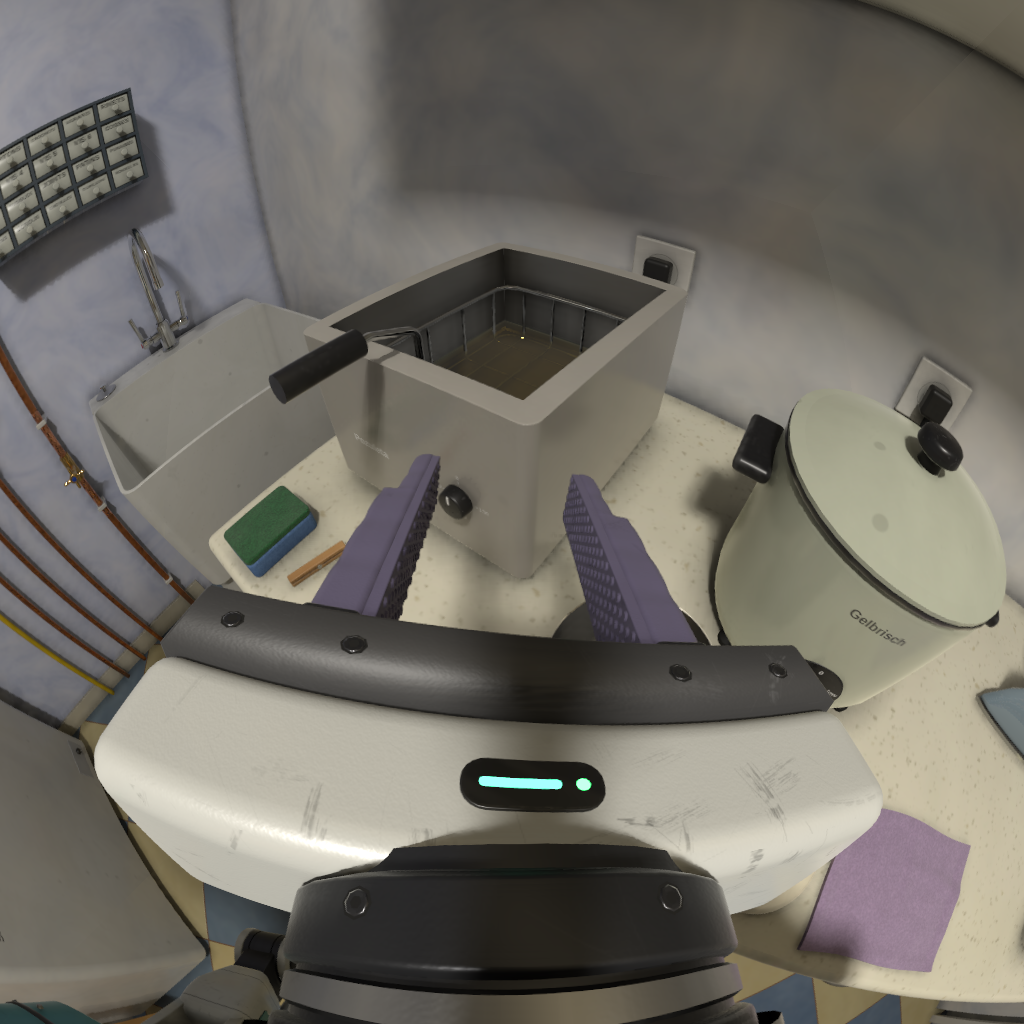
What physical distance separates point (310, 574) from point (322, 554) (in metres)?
0.025

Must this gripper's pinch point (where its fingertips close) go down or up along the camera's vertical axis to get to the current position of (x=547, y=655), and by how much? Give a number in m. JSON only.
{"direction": "down", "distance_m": 0.037}

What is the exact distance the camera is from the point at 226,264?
0.936 meters

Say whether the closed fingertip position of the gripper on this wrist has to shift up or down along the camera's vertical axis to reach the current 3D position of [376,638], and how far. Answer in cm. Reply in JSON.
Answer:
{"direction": "down", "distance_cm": 3.3}

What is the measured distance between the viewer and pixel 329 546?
453 millimetres

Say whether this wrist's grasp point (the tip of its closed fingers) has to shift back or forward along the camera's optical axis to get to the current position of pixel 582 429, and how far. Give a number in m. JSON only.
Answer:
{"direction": "forward", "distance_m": 0.132}

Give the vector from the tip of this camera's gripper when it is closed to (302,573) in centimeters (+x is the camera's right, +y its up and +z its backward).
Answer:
(-21.1, -7.4, -20.9)

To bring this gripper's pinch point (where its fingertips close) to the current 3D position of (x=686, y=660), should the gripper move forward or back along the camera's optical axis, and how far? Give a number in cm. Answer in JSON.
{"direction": "back", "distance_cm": 13.0}

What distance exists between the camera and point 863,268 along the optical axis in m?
0.338

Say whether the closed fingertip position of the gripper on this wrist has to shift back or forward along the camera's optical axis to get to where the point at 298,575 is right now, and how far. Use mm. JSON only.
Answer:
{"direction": "forward", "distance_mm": 207}

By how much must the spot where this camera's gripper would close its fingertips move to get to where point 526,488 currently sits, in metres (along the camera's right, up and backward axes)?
(0.014, 0.005, -0.106)

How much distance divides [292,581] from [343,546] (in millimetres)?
66

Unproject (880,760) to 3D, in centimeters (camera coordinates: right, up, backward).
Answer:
(36.4, -24.6, -27.9)

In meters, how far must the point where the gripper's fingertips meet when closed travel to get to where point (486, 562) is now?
0.243

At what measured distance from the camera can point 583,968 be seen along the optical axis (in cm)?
2.3

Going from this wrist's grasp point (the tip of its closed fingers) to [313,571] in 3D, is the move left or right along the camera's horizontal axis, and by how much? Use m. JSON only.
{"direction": "left", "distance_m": 0.203}

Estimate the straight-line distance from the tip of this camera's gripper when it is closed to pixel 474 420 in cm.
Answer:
10.3

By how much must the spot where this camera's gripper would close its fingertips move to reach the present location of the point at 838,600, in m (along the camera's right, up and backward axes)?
(0.221, -0.070, -0.026)

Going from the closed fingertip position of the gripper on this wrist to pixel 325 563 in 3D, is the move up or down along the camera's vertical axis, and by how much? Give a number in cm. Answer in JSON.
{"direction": "down", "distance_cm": 6.5}
